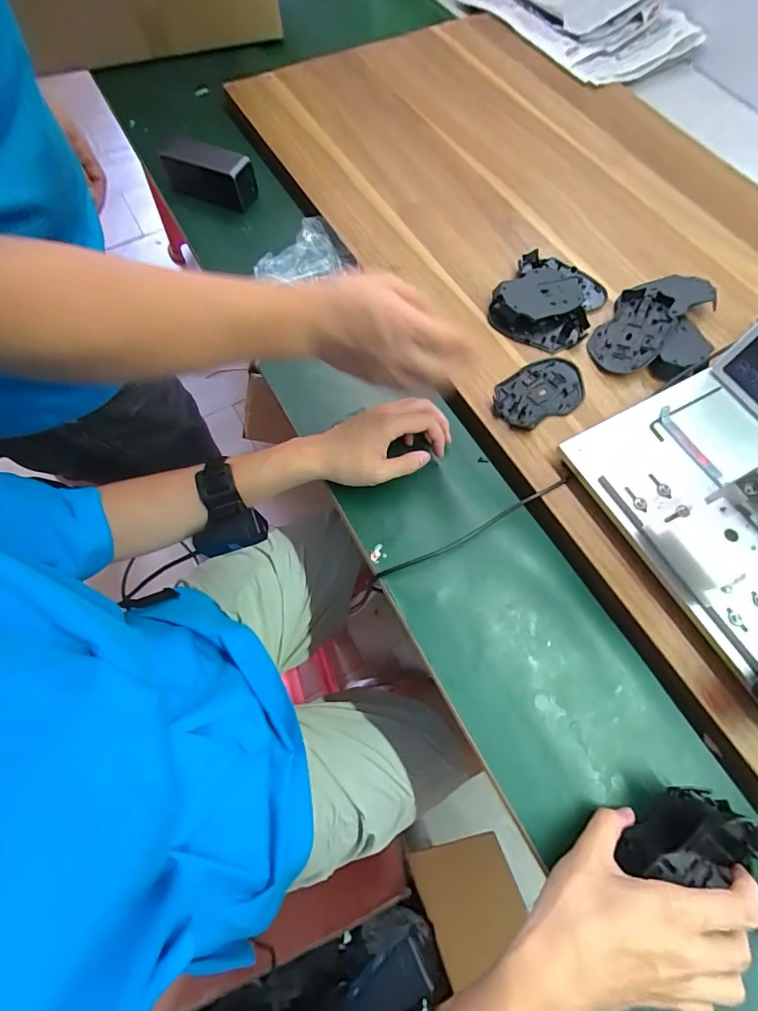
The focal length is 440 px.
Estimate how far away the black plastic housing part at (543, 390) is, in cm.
50.4
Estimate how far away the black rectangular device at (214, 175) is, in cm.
63.4
